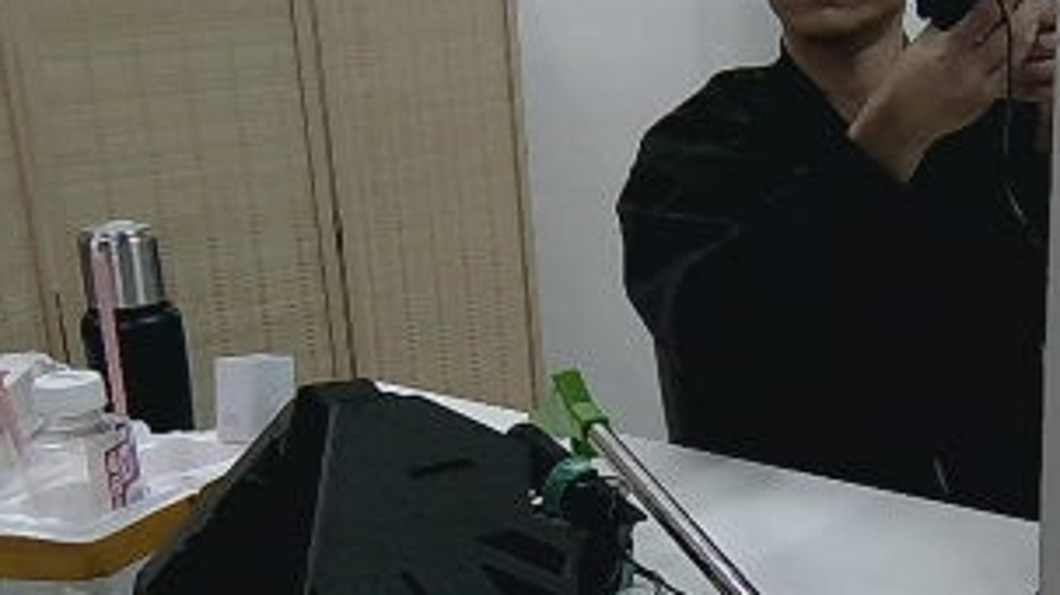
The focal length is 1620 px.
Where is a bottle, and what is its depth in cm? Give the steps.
Location: (85, 474)
Edge pixels: (83, 372), (83, 519)
Size in pixels = 519 - 372 = 147 px
Physical size ≈ 9.0 cm
Depth = focal length * physical size / size in pixels = 1620 * 9.0 / 147 = 99.2 cm
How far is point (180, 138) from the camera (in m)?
2.070
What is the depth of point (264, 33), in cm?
213.9
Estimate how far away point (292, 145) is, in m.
2.202
